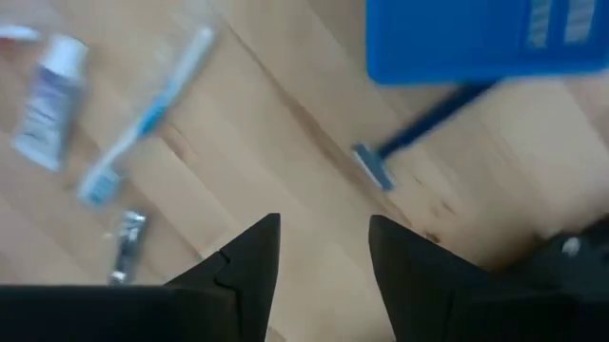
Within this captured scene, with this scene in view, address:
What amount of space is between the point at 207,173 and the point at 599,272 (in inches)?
10.69

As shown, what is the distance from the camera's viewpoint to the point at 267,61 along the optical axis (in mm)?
202

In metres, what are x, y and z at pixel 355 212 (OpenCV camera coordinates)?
(0.039, 0.029, 0.227)

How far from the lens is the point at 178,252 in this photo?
246 millimetres

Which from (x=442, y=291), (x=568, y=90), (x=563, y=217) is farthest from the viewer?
(x=563, y=217)

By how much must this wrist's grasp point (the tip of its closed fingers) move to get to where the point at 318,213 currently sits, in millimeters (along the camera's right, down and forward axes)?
(1, 11, 120)

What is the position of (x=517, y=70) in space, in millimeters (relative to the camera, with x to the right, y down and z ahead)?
(107, -51, 152)

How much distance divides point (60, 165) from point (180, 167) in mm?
94

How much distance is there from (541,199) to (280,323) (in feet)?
0.721

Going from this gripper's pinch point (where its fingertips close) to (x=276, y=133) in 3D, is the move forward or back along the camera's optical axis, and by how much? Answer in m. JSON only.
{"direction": "forward", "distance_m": 0.106}

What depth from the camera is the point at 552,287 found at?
203 mm

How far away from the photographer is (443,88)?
199 mm

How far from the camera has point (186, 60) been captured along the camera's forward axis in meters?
0.203

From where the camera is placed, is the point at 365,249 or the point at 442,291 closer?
the point at 442,291

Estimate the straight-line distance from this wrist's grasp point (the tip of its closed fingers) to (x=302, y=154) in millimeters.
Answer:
113

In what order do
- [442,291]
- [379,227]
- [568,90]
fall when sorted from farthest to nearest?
[568,90] > [379,227] > [442,291]

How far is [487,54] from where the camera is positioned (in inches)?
7.39

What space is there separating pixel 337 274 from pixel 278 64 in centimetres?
16.2

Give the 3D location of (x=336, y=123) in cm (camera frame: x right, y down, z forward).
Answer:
(2.3, -3.3, 21.0)

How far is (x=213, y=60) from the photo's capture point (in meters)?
0.204

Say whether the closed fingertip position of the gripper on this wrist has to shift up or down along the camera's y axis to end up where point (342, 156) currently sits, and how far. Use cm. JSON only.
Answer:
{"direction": "up", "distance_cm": 3.0}

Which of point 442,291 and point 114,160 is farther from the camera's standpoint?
point 114,160

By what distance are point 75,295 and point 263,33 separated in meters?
0.193

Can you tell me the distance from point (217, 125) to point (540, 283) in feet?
0.803

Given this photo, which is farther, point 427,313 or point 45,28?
point 45,28

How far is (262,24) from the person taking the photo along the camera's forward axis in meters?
0.196

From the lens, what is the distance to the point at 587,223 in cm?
21.8
